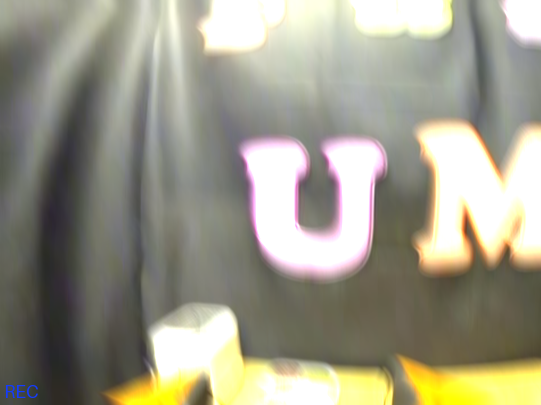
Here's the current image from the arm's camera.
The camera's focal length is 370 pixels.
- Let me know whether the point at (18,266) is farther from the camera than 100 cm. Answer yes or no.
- no
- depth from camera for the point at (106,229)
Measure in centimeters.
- about 79.7 cm
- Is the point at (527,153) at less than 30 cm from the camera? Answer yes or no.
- no
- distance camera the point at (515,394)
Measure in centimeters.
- about 55.7 cm
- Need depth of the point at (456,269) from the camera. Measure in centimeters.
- about 67.9 cm
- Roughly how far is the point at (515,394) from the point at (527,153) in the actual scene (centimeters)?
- about 60.7 cm
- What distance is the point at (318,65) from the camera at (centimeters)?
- about 77.9 cm
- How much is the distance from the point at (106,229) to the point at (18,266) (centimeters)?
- about 24.6 cm
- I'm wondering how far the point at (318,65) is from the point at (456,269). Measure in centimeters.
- about 59.8 cm
